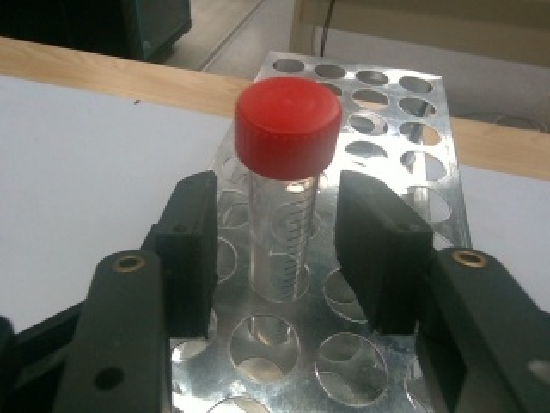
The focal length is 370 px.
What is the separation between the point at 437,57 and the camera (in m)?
2.118

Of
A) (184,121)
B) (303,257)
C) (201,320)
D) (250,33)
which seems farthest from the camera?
(250,33)

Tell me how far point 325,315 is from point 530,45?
1.529 meters

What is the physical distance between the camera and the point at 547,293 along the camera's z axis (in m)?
0.216

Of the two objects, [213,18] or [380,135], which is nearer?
[380,135]

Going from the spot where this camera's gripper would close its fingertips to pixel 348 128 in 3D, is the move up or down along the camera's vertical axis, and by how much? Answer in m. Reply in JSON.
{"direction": "up", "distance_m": 0.043}

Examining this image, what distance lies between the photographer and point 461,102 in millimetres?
1795

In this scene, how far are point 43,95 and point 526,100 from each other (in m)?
2.135

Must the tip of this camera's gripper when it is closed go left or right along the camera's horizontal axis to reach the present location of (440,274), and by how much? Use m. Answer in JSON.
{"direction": "right", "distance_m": 0.029}

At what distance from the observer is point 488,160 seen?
0.328 metres

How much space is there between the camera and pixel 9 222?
21.1 cm

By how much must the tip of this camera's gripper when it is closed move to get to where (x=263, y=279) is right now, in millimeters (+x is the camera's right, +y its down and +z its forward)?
(-5, 14, -7)

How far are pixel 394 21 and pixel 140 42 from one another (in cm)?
94.2

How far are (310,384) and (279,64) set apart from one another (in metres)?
0.176

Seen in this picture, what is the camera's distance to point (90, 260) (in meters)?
0.199

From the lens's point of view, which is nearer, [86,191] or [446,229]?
[446,229]

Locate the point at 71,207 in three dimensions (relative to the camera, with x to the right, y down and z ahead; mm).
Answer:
(-127, 1, 224)

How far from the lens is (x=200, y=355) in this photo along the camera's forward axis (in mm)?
99

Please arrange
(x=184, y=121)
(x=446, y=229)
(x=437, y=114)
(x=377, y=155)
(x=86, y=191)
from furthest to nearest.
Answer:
(x=184, y=121)
(x=86, y=191)
(x=437, y=114)
(x=377, y=155)
(x=446, y=229)

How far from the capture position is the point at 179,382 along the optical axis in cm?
9.3

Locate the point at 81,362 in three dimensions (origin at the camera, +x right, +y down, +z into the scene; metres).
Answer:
(-0.026, 0.021, 0.049)

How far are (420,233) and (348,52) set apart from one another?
2184 millimetres

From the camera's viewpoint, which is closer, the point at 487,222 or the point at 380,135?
the point at 380,135

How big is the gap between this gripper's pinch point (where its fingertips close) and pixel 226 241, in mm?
24

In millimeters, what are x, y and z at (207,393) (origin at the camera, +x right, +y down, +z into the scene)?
(-17, 47, 92)

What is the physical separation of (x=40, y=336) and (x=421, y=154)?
156 mm

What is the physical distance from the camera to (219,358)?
9.9 centimetres
